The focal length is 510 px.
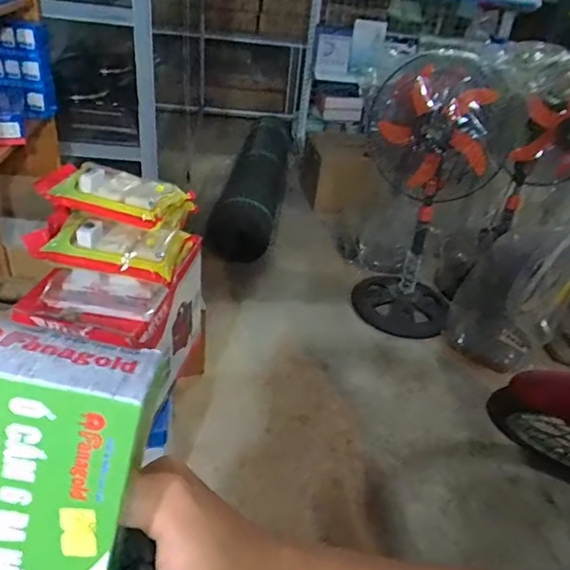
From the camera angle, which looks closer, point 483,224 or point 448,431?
point 448,431

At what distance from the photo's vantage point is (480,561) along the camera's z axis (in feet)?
3.88

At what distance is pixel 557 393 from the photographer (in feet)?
3.41

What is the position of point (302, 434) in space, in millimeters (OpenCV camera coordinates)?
(51, 430, 1476)

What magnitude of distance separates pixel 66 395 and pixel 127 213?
0.80 meters

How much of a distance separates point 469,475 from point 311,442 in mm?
438

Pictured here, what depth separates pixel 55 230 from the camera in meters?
0.89

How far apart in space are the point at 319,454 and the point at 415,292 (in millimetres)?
868

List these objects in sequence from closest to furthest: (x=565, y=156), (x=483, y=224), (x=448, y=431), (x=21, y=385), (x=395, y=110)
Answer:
(x=21, y=385) < (x=448, y=431) < (x=395, y=110) < (x=565, y=156) < (x=483, y=224)

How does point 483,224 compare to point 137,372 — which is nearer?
point 137,372

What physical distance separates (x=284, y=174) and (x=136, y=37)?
57.83 inches

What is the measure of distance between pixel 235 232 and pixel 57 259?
1516 millimetres

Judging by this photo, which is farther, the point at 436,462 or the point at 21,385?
the point at 436,462

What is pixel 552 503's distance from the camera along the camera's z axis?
138.7 centimetres

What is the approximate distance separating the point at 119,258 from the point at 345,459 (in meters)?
0.90

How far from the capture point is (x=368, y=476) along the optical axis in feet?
4.55

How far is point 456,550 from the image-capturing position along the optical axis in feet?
4.04

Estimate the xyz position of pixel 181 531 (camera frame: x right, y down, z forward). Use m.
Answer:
(-0.047, 0.111, 0.230)

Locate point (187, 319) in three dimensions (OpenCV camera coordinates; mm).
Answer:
(-219, 78, 1154)

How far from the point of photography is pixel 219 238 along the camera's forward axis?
2465 mm

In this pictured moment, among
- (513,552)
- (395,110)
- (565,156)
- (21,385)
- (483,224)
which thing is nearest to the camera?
(21,385)

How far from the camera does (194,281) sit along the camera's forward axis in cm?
117.5

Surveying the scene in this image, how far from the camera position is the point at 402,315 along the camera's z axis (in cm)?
195.7
